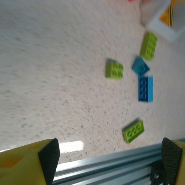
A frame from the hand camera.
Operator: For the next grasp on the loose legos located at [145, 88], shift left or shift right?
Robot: Right
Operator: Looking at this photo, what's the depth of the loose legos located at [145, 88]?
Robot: Approx. 36.3 centimeters
